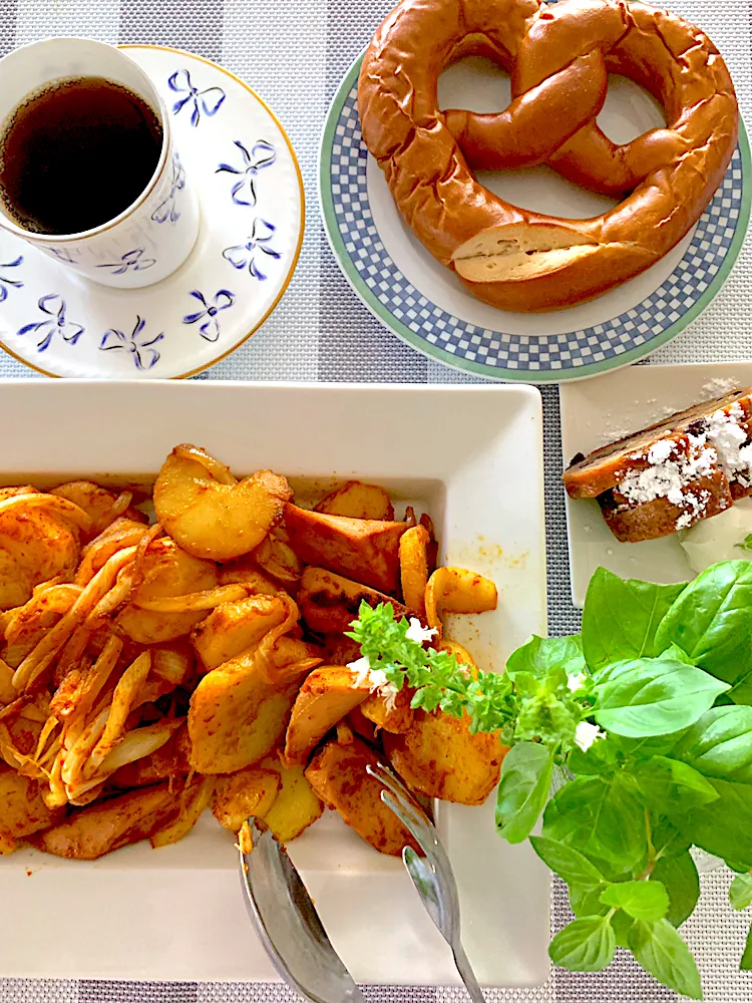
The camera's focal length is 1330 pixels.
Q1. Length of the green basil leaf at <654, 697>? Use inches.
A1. Around 2 inches

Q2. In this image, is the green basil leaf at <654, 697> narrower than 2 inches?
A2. Yes

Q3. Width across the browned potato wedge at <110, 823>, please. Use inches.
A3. Around 1 inch

